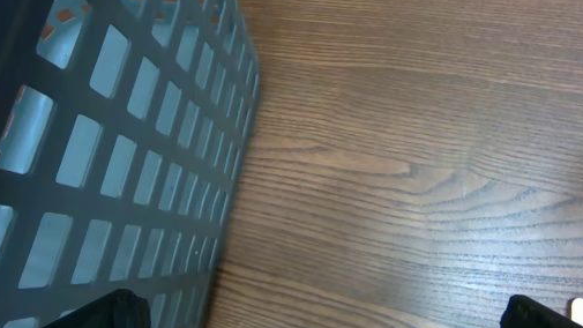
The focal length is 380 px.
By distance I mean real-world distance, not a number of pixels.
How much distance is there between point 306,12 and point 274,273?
10.16 inches

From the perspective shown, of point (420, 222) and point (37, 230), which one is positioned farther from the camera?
point (420, 222)

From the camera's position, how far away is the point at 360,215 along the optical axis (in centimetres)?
31.9

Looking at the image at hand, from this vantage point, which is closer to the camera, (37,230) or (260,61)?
(37,230)

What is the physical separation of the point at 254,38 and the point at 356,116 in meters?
0.136

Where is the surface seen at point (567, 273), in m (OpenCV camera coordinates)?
(0.213, 0.084, 0.269)

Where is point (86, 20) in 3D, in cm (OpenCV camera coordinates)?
(-7.5, -5.2, 14.4)

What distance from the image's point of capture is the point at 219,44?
0.261m

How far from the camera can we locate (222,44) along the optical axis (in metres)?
0.263

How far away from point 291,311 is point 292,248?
52mm

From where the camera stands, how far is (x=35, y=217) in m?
0.136

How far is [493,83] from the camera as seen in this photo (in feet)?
1.054

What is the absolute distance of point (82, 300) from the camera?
0.541ft

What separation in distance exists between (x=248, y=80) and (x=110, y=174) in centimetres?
17.7

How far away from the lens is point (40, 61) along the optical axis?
0.128 meters

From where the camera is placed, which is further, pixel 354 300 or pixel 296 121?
pixel 296 121

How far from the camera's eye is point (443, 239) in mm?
297
